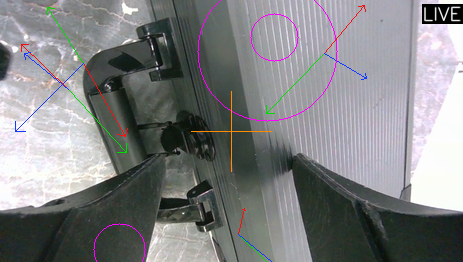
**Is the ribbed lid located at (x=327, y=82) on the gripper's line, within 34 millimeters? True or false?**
false

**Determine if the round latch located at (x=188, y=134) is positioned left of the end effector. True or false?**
true

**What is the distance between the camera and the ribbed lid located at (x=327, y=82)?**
approx. 157 millimeters

